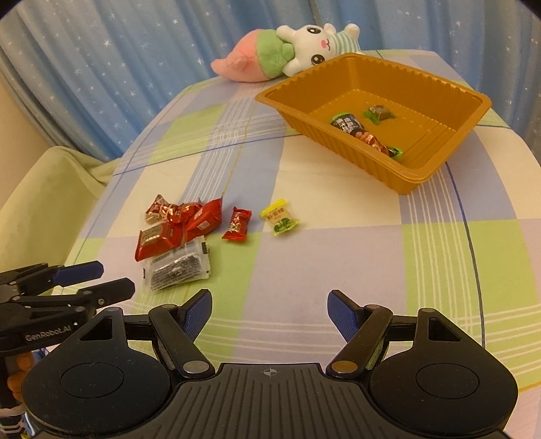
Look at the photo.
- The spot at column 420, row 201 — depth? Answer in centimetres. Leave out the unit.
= 23.2
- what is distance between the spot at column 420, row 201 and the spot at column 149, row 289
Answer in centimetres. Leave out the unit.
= 32.6
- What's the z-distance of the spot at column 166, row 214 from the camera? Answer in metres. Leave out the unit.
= 0.325
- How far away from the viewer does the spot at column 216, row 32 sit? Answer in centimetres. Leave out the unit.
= 59.7
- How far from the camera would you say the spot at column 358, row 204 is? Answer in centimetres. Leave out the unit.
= 25.6
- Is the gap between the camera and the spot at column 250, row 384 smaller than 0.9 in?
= No
